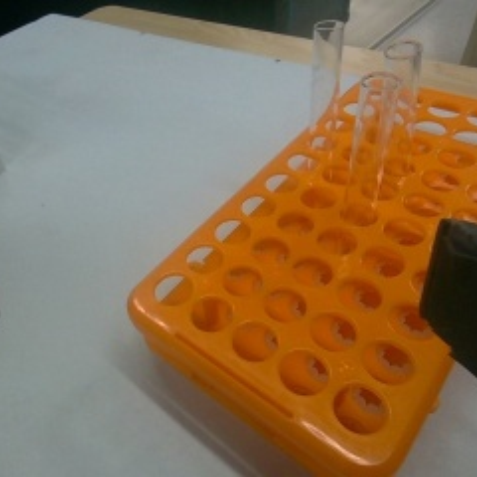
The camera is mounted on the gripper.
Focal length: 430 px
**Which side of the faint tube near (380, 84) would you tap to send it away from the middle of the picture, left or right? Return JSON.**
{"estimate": "left"}

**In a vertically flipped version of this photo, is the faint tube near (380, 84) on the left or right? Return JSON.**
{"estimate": "right"}

